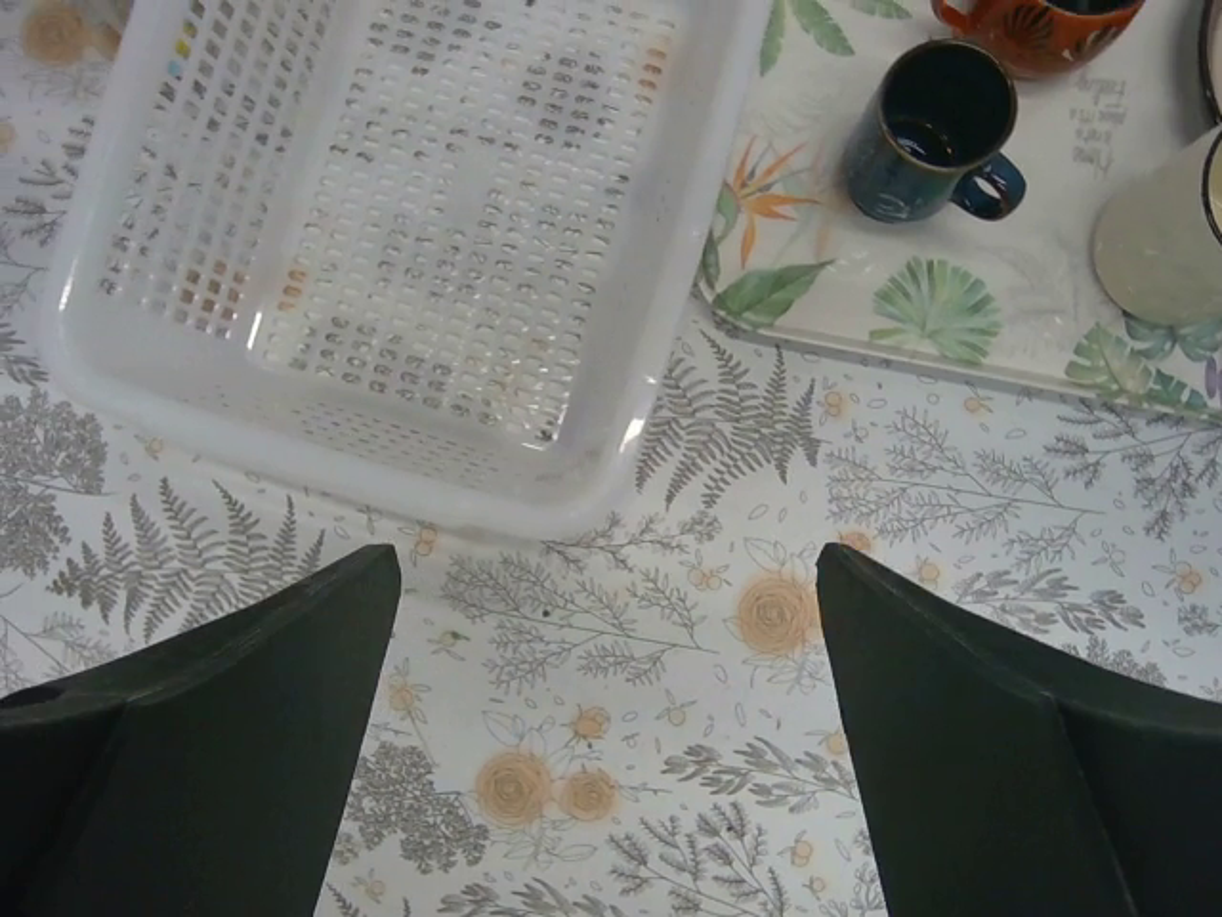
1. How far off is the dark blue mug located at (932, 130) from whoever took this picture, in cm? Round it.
37 cm
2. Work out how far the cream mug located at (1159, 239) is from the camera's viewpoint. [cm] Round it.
36 cm
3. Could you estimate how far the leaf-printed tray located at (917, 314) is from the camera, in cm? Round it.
42 cm
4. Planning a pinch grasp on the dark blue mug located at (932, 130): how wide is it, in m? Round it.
0.07 m
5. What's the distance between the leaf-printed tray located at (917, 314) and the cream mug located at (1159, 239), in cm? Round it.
11 cm
